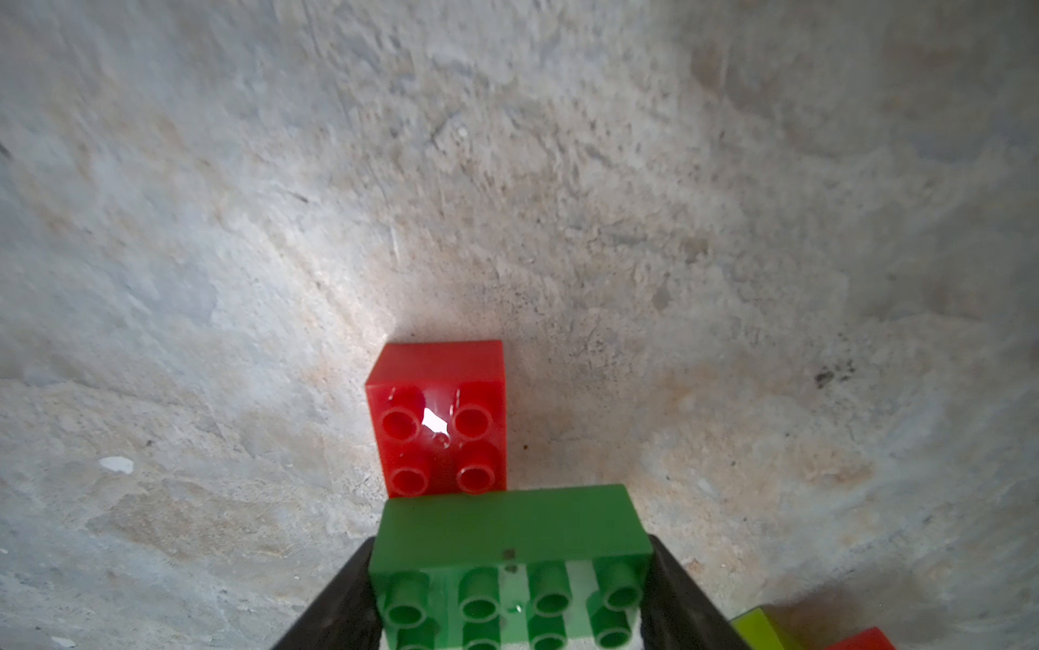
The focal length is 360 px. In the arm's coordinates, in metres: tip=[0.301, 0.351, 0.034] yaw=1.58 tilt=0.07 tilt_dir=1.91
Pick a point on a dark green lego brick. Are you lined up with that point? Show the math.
Dark green lego brick: at (510, 534)
Where the gripper would land: (507, 551)
Gap right in the picture ≈ 0.000 m
Gap up in the picture ≈ 0.015 m
Picture right, in the arm's axes = (cos(yaw), sin(yaw)) = (cos(1.58), sin(1.58)) = (-0.009, 1.000)
Picture up, in the arm's axes = (-sin(yaw), cos(yaw)) = (-1.000, -0.009)
Move = gap right × picture right + gap up × picture up = 0.000 × (-0.009, 1.000) + 0.015 × (-1.000, -0.009) = (-0.015, 0.000) m
Goal = tip + move = (0.301, 0.351) + (-0.015, 0.000) = (0.286, 0.351) m
Distance to move = √((-0.015)² + 0.000²) = 0.015 m
Lined up (within 0.02 m)? 0.015 < 0.02, so yes
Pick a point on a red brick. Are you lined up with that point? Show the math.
Red brick: at (444, 417)
Where the gripper would land: (507, 551)
Gap right in the picture ≈ -0.014 m
Gap up in the picture ≈ 0.038 m
Picture right, in the arm's axes = (cos(yaw), sin(yaw)) = (cos(1.58), sin(1.58)) = (-0.009, 1.000)
Picture up, in the arm's axes = (-sin(yaw), cos(yaw)) = (-1.000, -0.009)
Move = gap right × picture right + gap up × picture up = -0.014 × (-0.009, 1.000) + 0.038 × (-1.000, -0.009) = (-0.038, -0.014) m
Goal = tip + move = (0.301, 0.351) + (-0.038, -0.014) = (0.263, 0.337) m
Distance to move = √((-0.038)² + (-0.014)²) = 0.040 m
Lined up (within 0.02 m)? 0.040 ≥ 0.02, so no
